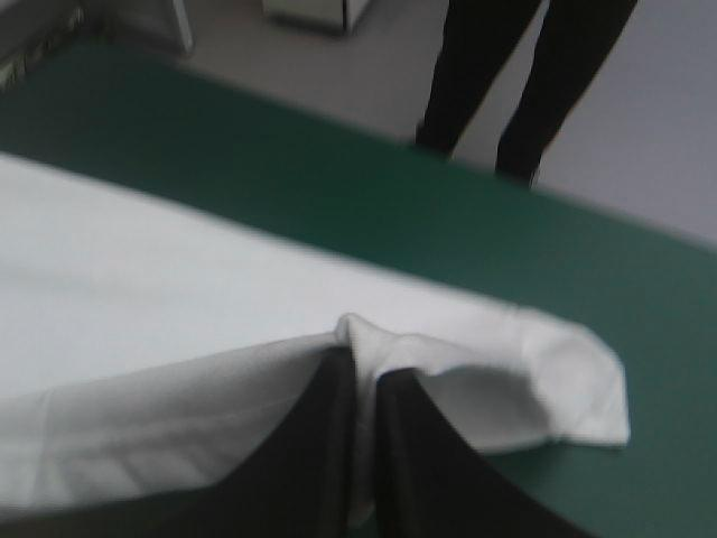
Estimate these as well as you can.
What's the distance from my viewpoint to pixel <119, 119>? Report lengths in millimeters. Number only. 626
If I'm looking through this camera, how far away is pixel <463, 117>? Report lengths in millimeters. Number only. 1610
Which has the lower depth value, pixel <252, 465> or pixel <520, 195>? pixel <252, 465>
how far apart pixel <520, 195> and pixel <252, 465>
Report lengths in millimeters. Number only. 519
